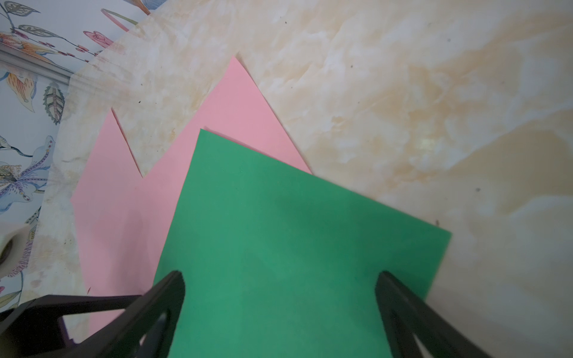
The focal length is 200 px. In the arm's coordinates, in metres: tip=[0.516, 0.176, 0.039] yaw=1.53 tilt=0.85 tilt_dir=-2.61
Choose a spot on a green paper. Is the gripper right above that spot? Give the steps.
Green paper: at (281, 246)
Spot straight below the gripper: (303, 274)
Gap right in the image ≈ -0.015 m
Gap up in the image ≈ 0.012 m
Image right, in the arm's axes = (cos(yaw), sin(yaw)) = (cos(1.53), sin(1.53)) = (0.041, 0.999)
Image up, in the arm's axes = (-sin(yaw), cos(yaw)) = (-0.999, 0.041)
Move = gap right × image right + gap up × image up = -0.015 × (0.041, 0.999) + 0.012 × (-0.999, 0.041) = (-0.013, -0.014) m
New position = tip + move = (0.516, 0.176) + (-0.013, -0.014) = (0.503, 0.162) m
Distance to move = √((-0.013)² + (-0.014)²) = 0.019 m
Lined up (within 0.02 m)? 0.019 < 0.02, so yes
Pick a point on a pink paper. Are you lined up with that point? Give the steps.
Pink paper: at (130, 230)
Spot straight below the gripper: (303, 274)
Gap right in the image ≈ -0.222 m
Gap up in the image ≈ 0.015 m
Image right, in the arm's axes = (cos(yaw), sin(yaw)) = (cos(1.53), sin(1.53)) = (0.041, 0.999)
Image up, in the arm's axes = (-sin(yaw), cos(yaw)) = (-0.999, 0.041)
Move = gap right × image right + gap up × image up = -0.222 × (0.041, 0.999) + 0.015 × (-0.999, 0.041) = (-0.024, -0.221) m
New position = tip + move = (0.516, 0.176) + (-0.024, -0.221) = (0.492, -0.045) m
Distance to move = √((-0.024)² + (-0.221)²) = 0.222 m
Lined up (within 0.02 m)? 0.222 ≥ 0.02, so no
